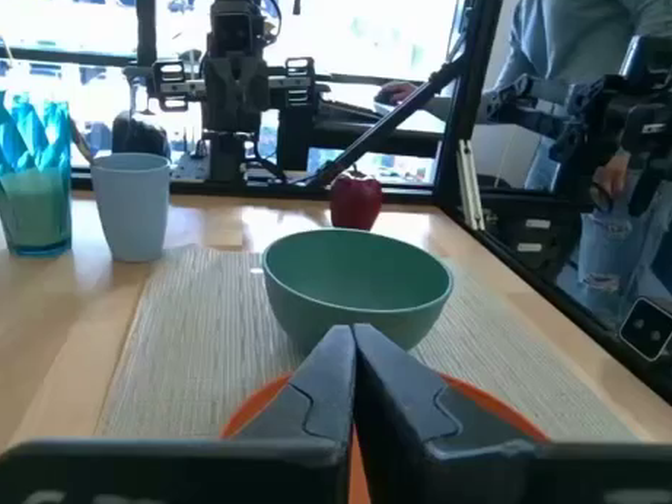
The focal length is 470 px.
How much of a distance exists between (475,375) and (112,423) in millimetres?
273

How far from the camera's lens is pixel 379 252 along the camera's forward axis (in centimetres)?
44.4

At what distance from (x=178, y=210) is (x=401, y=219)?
1.077 ft

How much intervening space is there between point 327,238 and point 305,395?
1.223 ft

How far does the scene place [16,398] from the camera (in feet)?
0.970

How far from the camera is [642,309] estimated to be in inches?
17.26

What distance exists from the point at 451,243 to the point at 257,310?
0.323 m

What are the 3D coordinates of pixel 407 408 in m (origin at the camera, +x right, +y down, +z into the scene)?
(0.010, 0.022, 0.067)

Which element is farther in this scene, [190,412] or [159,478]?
[190,412]

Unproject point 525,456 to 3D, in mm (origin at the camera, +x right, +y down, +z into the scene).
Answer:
(14, 16, 37)

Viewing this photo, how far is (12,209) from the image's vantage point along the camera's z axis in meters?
0.451

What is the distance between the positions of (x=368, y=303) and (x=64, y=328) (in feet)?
0.857

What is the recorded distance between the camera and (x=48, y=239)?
477 mm

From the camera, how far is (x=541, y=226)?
2.788 feet

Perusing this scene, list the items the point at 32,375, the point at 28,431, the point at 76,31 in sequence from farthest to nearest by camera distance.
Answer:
the point at 76,31
the point at 32,375
the point at 28,431

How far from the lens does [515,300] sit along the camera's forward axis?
51.9 centimetres

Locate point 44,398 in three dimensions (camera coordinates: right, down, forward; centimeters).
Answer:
(-19.5, 9.8, 29.9)

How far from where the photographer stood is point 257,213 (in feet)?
2.204

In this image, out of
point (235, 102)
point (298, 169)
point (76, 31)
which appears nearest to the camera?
point (235, 102)

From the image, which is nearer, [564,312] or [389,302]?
[389,302]

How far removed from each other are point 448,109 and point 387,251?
40.5 centimetres

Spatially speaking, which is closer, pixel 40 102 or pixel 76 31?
pixel 40 102

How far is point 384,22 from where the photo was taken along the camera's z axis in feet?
10.844
